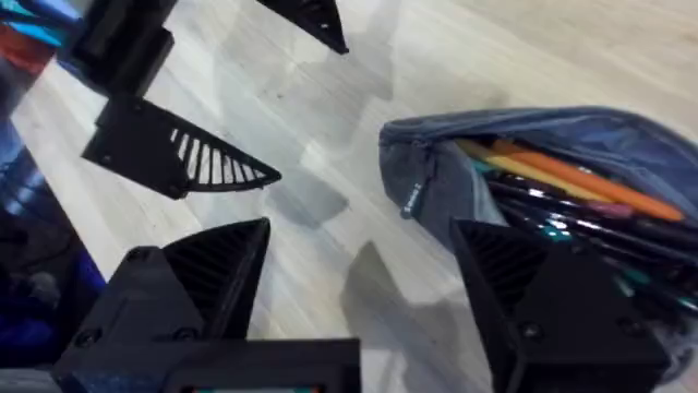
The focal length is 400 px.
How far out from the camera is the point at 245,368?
0.353ft

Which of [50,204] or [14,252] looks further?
[14,252]

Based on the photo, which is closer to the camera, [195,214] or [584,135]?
[584,135]

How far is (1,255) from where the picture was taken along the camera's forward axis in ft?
4.25

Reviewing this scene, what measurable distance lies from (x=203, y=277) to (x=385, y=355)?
0.20 metres

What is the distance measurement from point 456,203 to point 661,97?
0.17 meters

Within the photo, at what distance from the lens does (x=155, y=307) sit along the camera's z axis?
0.14 metres

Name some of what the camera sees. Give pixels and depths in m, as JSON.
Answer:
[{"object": "orange pen", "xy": [568, 176], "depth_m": 0.253}, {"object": "blue-grey bag", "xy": [436, 176], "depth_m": 0.267}]

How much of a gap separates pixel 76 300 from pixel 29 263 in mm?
207

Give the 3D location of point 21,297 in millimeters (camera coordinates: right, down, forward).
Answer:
(-1031, 331, 1236)

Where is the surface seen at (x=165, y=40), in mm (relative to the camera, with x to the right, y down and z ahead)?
(-115, -91, 243)

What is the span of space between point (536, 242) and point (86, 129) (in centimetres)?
56.6

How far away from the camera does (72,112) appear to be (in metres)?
0.53

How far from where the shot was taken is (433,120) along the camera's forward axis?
0.26 meters

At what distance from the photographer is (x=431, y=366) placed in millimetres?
299

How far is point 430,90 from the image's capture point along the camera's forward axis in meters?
0.35

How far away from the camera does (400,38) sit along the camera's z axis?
36.8 centimetres
